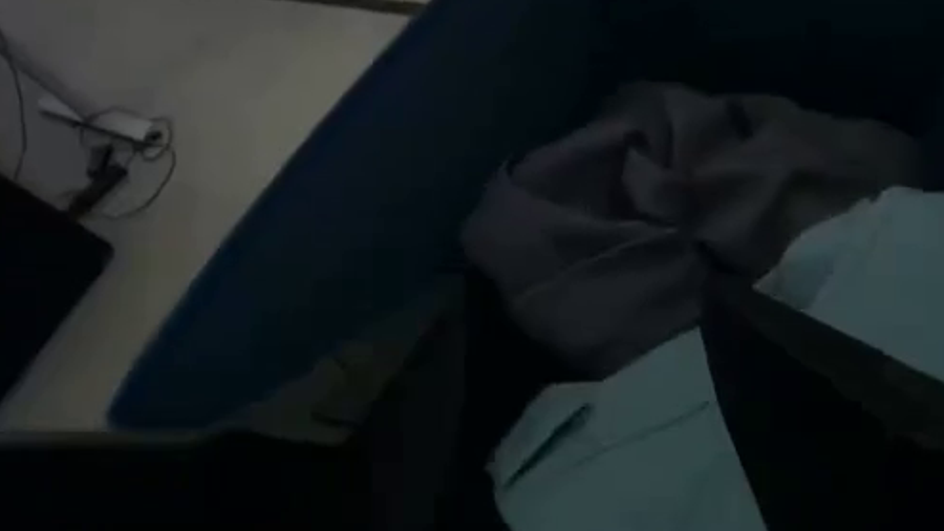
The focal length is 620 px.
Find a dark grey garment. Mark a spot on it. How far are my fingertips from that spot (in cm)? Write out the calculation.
Where the fingertips would meet: at (587, 309), depth ≈ 11.0 cm
Dark grey garment: at (692, 167), depth ≈ 31.3 cm
Ahead = object depth - fingertip depth = 31.3 - 11.0 = 20.3 cm
Right of the fingertips ≈ 7.2 cm
Down from the fingertips ≈ -3.6 cm
Straight-line distance = √(ahead² + right² + down²) = √(20.3² + 7.2² + (-3.6)²) = 21.8 cm
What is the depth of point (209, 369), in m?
0.250
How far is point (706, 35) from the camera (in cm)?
41.4
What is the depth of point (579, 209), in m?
0.330
